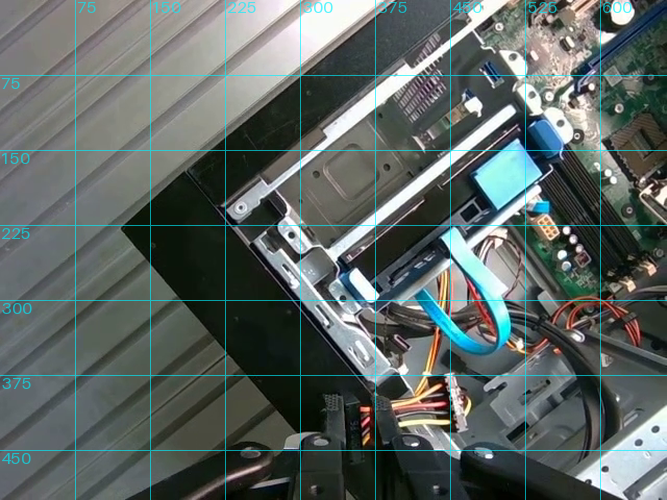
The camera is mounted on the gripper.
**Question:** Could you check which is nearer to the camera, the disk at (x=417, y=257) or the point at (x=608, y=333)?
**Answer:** The disk at (x=417, y=257).

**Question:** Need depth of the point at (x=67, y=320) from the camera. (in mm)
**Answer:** Around 336 millimetres.

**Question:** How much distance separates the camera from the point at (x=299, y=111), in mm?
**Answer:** Around 160 millimetres.

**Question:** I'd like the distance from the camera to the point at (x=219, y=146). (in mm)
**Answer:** Around 160 millimetres.

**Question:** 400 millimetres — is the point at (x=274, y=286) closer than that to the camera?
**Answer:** Yes.

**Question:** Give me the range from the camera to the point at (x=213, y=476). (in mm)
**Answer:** Around 90 millimetres.

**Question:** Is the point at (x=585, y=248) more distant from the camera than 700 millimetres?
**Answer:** No.

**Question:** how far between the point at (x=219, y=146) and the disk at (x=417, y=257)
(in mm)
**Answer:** Around 98 millimetres.

